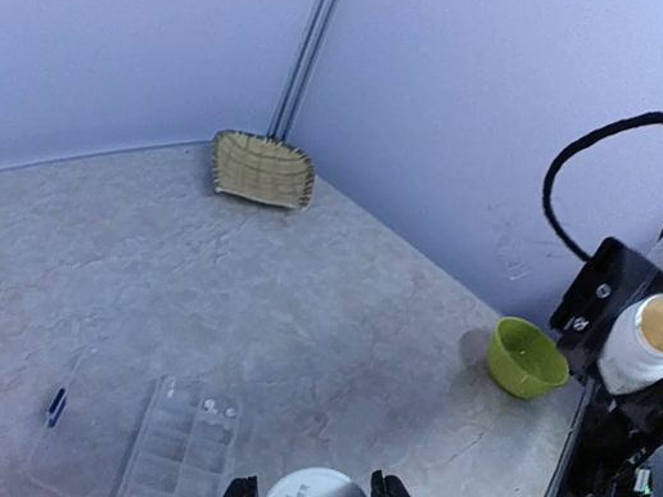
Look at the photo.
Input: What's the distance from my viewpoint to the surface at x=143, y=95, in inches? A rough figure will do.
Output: 25 in
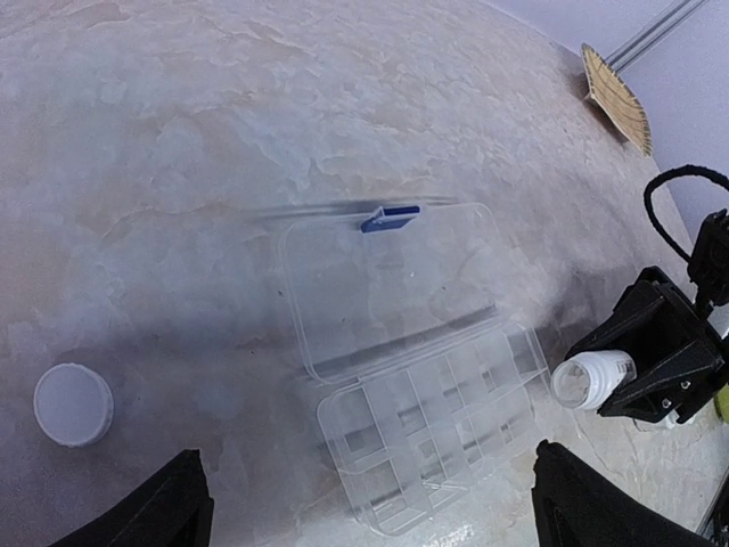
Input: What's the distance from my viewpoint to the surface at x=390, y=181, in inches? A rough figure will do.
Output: 9 in
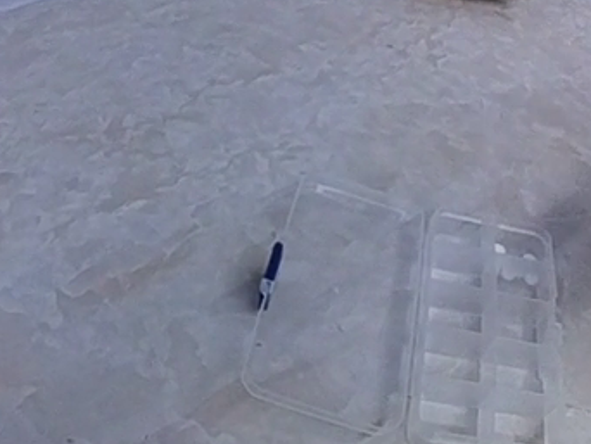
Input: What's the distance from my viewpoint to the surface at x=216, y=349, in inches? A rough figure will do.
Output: 10 in
